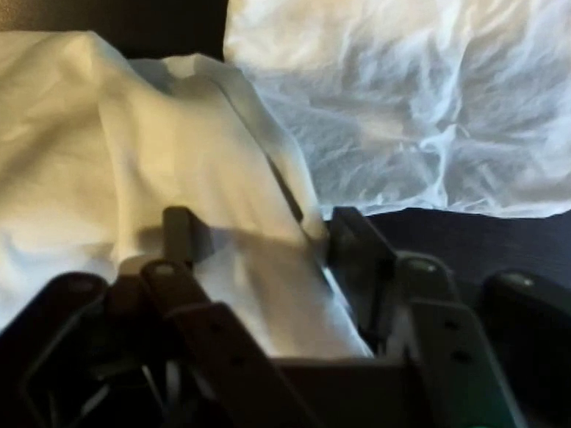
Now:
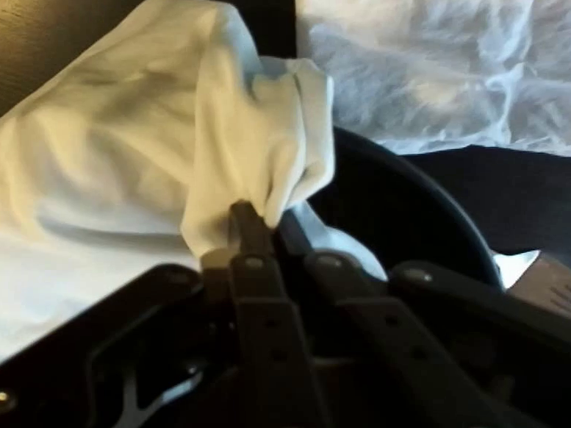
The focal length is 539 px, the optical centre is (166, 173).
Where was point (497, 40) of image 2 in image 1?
[428, 102]
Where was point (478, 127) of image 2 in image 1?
[414, 190]
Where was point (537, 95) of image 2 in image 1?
[471, 157]
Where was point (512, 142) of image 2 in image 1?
[449, 205]
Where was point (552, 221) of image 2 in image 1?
hidden
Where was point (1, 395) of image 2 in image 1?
on the gripper
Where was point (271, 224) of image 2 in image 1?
moved
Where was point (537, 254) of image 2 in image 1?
hidden
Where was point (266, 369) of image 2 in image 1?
on the gripper
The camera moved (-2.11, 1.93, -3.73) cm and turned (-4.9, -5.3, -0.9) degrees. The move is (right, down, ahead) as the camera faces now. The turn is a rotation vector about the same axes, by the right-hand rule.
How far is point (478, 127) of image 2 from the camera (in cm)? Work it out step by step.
Same point in image 1: (414, 190)
Lens distortion: small
Corrected for the turn = (414, 190) rotated by (4.9, 5.3, 0.9) degrees = (478, 148)
Disparity in y = 148 - 127 = 21 px
Pixels from centre = 148 - 173 = -25 px
Depth = (focal length · move down - pixels from centre · move ahead) / disparity = (539 · 1.93 - (-25) · (-3.73)) / 21 = (1040.27 - 93.25) / 21 = 947.02 / 21 = 45.1 cm
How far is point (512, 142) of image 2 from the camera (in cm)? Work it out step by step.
Same point in image 1: (449, 205)
Lens distortion: small
Corrected for the turn = (449, 205) rotated by (4.9, 5.3, 0.9) degrees = (515, 164)
Disparity in y = 164 - 142 = 22 px
Pixels from centre = 164 - 173 = -9 px
Depth = (focal length · move down - pixels from centre · move ahead) / disparity = (539 · 1.93 - (-9) · (-3.73)) / 22 = (1040.27 - 33.57) / 22 = 1006.7 / 22 = 45.8 cm
